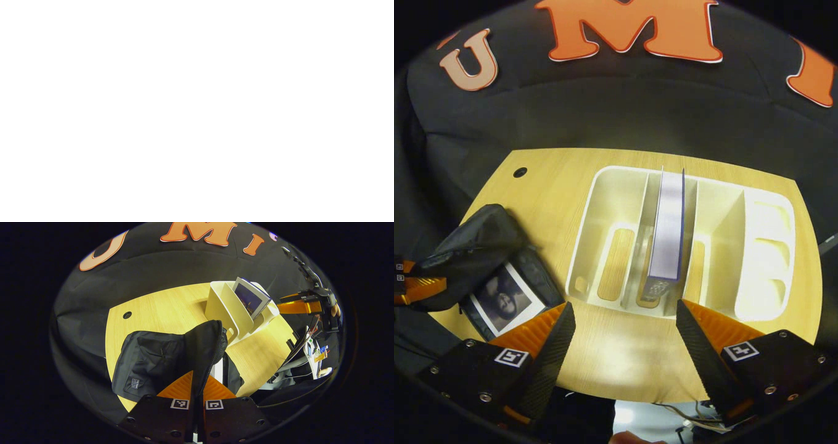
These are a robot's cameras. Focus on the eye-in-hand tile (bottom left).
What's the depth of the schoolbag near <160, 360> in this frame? 30.4 cm.
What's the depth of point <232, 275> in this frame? 57.3 cm.
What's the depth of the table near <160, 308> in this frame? 50.1 cm.
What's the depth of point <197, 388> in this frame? 9.2 cm.
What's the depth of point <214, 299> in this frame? 35.5 cm.
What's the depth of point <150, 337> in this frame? 33.6 cm.
